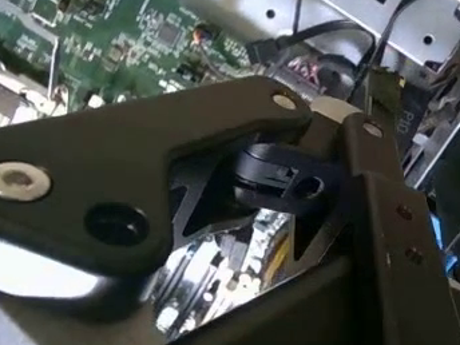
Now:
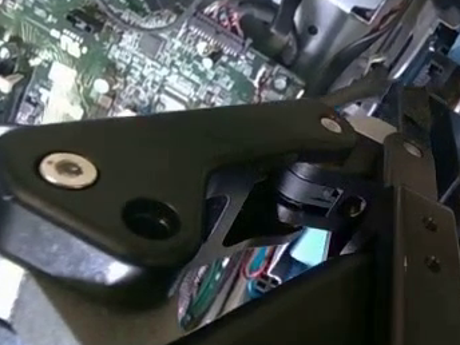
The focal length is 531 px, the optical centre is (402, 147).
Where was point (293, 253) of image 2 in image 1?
hidden
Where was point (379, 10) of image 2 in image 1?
[445, 63]
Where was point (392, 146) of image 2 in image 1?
moved
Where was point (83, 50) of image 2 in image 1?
hidden
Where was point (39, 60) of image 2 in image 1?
hidden
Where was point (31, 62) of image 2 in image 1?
hidden
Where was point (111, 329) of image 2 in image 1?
on the gripper
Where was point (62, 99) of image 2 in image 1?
hidden
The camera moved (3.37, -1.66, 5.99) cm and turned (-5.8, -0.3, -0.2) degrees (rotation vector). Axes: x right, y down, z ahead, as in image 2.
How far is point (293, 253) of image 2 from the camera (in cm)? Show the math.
Same point in image 1: hidden, so can't triangulate
Depth by eye ≈ 18.3 cm
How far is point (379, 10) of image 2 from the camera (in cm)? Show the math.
Same point in image 1: (445, 63)
Lens distortion: small
Corrected for the turn = (445, 63) rotated by (5.8, 0.3, 0.2) degrees = (449, 7)
Parallax in x = 449 - 379 = 70 px
Pixels from centre = 449 - 402 = 47 px
Depth = (focal length · move right - pixels from centre · move ahead) / parallax = (531 · 3.37 - 47 · 5.99) / 70 = (1789.47 - 281.53) / 70 = 1507.94 / 70 = 21.5 cm
